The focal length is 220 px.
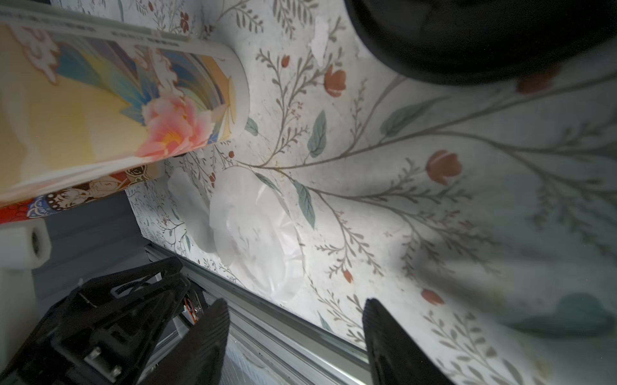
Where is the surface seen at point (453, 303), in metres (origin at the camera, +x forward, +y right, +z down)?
(0.095, 0.068, 0.047)

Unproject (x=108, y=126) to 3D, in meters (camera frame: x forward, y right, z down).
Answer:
(0.090, -0.079, -0.024)

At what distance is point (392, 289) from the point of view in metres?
0.114

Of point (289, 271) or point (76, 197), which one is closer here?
point (289, 271)

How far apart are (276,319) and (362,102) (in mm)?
210

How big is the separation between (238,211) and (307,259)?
0.267 feet

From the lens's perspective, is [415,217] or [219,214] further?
[219,214]

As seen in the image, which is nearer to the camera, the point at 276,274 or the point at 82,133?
the point at 82,133

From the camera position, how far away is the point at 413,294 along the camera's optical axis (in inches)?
4.20

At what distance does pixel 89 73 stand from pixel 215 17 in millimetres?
92

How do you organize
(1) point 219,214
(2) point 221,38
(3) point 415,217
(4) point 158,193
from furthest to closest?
(4) point 158,193 → (1) point 219,214 → (2) point 221,38 → (3) point 415,217

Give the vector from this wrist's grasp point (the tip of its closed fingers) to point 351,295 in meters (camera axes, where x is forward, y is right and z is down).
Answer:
(0.039, 0.032, 0.011)

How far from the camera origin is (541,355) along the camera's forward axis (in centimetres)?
8.0

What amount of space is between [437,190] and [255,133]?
0.372 feet

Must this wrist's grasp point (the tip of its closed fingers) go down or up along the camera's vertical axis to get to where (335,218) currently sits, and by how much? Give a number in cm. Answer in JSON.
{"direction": "up", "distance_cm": 3.5}

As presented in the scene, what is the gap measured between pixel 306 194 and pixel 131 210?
2.271 ft

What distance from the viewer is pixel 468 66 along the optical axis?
2.65 inches

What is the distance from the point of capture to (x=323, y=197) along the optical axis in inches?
5.00

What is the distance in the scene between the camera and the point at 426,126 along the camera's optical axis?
0.271 feet

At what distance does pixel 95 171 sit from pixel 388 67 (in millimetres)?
134

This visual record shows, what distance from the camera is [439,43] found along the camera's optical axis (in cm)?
7.0

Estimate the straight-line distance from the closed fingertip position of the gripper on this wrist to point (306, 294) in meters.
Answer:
0.076

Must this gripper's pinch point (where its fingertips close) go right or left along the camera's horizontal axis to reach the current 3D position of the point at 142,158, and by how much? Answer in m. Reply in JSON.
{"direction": "left", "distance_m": 0.081}

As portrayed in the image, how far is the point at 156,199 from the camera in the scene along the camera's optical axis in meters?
0.379

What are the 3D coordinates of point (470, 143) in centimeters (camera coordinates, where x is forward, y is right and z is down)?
(7.6, 6.0, -1.5)

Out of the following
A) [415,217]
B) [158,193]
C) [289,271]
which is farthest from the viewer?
[158,193]

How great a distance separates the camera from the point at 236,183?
187 mm
